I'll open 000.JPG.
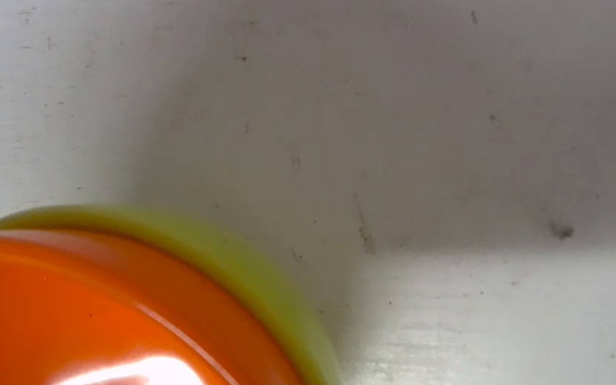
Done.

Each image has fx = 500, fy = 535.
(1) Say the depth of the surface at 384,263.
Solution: approx. 14.5 cm
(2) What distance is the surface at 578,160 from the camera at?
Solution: approx. 12.9 cm
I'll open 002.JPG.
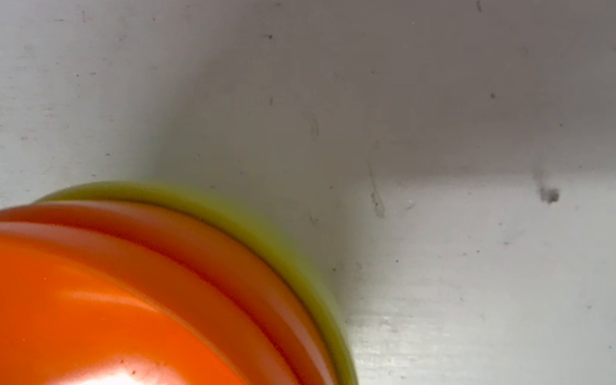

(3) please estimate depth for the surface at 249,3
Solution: approx. 15.9 cm
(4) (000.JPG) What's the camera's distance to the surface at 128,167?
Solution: approx. 15.7 cm
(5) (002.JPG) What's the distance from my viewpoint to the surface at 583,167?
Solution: approx. 15.1 cm
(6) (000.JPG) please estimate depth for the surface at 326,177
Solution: approx. 14.5 cm
